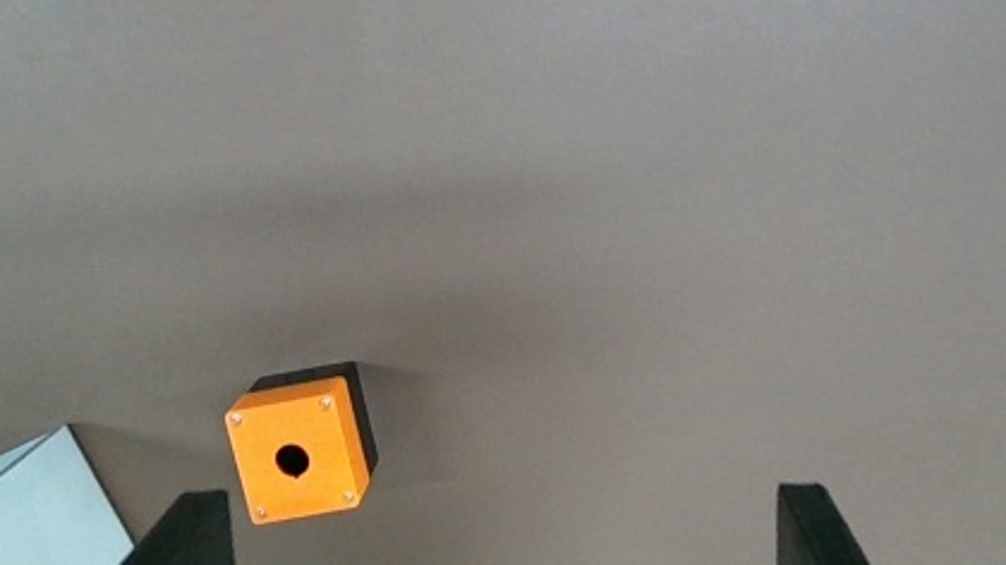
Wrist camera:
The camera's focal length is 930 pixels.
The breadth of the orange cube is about 8.3 cm.
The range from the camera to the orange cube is 58.6 cm.
